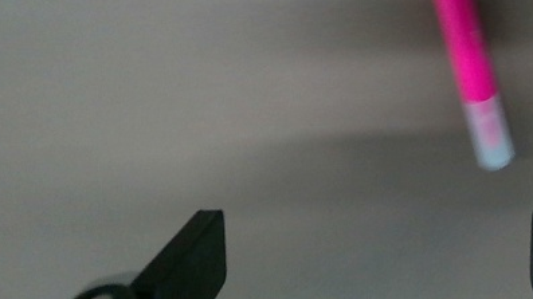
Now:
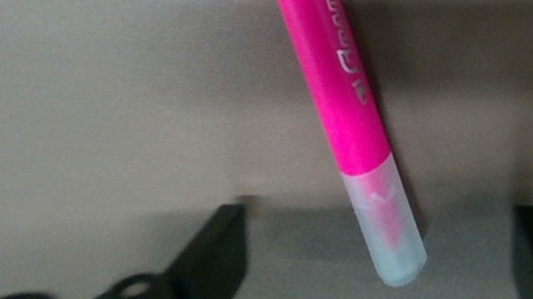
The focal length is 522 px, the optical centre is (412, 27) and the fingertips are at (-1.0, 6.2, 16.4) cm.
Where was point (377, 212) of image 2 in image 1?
[484, 125]
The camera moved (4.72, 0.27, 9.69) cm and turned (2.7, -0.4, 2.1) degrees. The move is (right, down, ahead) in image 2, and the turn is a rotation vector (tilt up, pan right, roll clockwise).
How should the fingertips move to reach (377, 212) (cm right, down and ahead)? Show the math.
Same point in image 1: (484, 125)
Lens distortion: small
With the camera's turn undone = (484, 125) rotated by (-2.7, 0.4, -2.1) degrees = (492, 148)
Shift in x = 492 − 377 = 115 px
Pixels from centre = 492 − 412 = 80 px
Depth = (focal length × move right − pixels from centre × move ahead) / shift = (522 × 4.72 − 80 × 9.69) / 115 = (2463.84 − 775.2) / 115 = 1688.64 / 115 = 14.7 cm
Right of the camera = (x − centre x) × depth / focal length = (377 − 412) × 14.7 / 522 = -1.0 cm
Down from the camera = (y − centre y) × depth / focal length = (212 − 27) × 14.7 / 522 = 5.2 cm
From the fingertips = (right, down, depth) − fingertips = (-1.0, 5.2, 14.7) − (-1.0, 6.2, 16.4) = (0.0, -1.0, -1.7) cm
Between the fingers? maybe
